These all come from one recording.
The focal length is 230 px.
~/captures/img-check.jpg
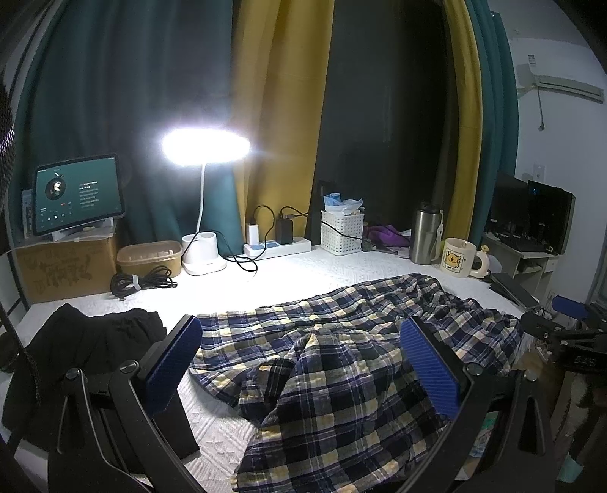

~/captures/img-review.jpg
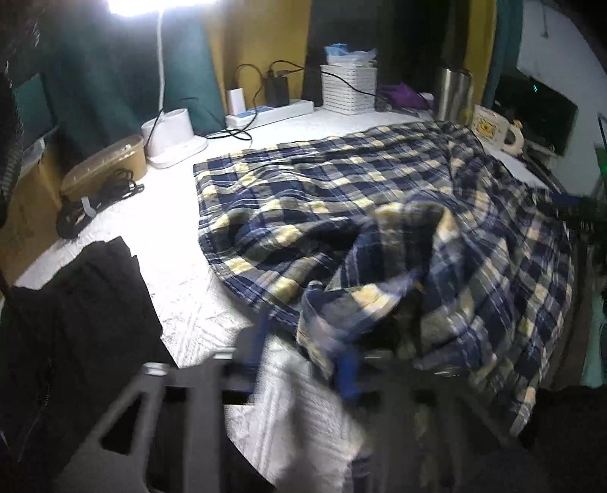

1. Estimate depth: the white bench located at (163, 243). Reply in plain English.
Along the camera's viewing axis, the white bench located at (163, 243) is 19.2 cm out.
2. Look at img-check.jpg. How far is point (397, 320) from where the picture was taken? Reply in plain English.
Point (397, 320) appears at a camera distance of 34.5 cm.
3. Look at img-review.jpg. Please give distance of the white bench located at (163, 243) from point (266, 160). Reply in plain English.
The actual distance between the white bench located at (163, 243) and point (266, 160) is close to 15.6 cm.
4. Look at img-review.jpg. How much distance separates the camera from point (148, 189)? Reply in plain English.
From the lens, point (148, 189) is about 26.2 cm away.
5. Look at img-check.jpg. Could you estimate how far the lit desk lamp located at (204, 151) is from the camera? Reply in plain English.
The lit desk lamp located at (204, 151) sits 37.4 cm from the camera.
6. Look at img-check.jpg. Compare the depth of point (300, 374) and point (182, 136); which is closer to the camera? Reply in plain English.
Weighing point (300, 374) against point (182, 136) for camera distance, the nearer is point (300, 374).
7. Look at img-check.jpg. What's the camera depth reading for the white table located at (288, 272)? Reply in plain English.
The white table located at (288, 272) sits 54.0 cm from the camera.
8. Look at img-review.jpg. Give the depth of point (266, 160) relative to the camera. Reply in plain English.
From where the picture was taken, point (266, 160) is about 27.0 cm away.
